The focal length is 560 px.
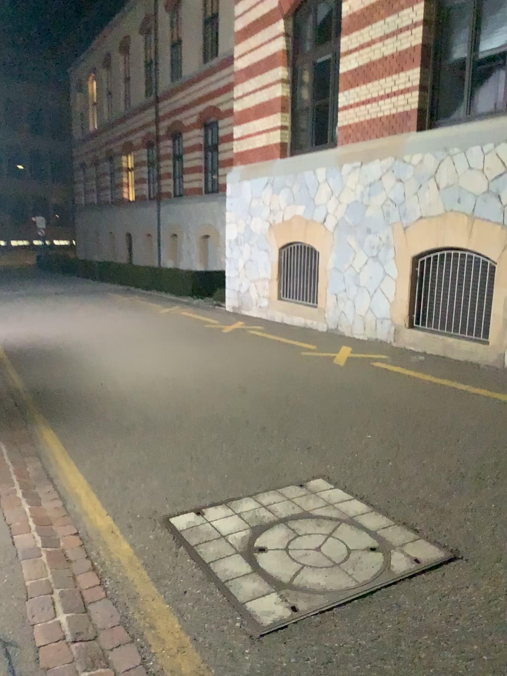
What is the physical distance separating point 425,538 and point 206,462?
1.60 metres

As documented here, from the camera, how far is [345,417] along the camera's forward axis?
476 cm

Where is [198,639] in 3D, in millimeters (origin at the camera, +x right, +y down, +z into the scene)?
(-208, 1181, 2146)

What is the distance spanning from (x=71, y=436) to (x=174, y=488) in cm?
133

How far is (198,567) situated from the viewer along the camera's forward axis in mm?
2588

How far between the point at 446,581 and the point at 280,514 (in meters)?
0.92

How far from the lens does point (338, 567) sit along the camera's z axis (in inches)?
101

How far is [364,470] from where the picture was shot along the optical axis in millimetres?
3689

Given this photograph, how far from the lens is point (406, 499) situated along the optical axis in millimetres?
3256

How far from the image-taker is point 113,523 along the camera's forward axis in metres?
3.04

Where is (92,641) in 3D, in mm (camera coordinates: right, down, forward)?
(-602, 1171, 2109)

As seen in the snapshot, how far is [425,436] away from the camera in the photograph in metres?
4.28

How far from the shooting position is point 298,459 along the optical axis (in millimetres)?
3891

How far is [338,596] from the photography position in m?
2.37

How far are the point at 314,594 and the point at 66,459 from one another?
2.22 m

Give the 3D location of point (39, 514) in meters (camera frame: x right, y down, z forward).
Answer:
(-1.17, 1.02, 3.09)

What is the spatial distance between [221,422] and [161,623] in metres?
2.48
